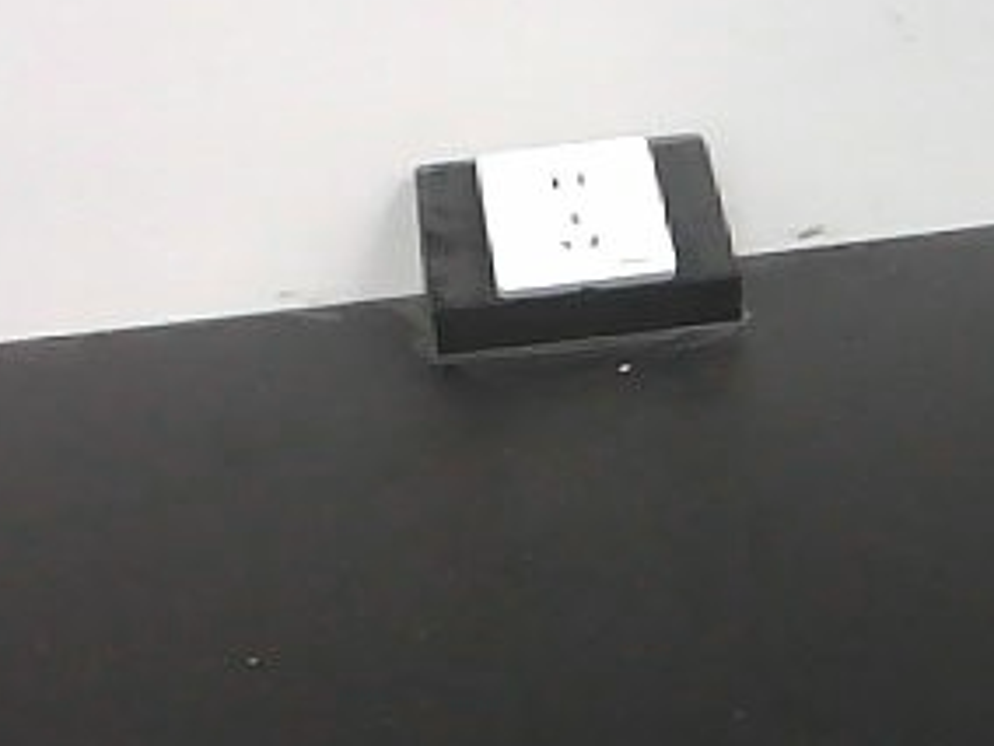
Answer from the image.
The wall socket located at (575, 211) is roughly 0.086 metres across.
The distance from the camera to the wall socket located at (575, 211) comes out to 0.828 metres.
